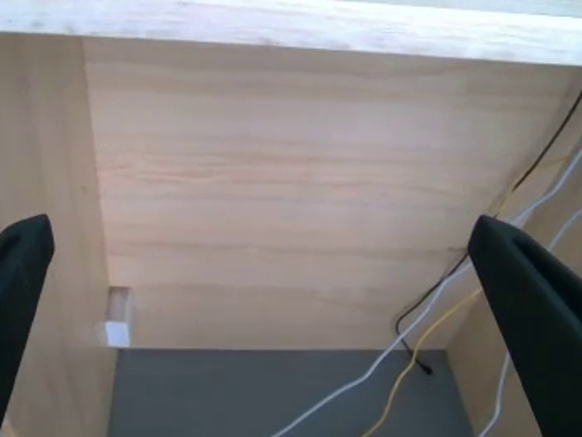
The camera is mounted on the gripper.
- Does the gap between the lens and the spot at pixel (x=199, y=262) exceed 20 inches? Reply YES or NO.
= YES
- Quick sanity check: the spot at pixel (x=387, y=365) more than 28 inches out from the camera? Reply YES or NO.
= YES
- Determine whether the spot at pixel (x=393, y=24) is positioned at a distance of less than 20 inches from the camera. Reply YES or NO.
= YES
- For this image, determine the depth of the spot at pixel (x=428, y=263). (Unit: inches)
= 40.6
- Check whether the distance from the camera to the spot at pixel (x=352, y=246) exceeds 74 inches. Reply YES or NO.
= NO
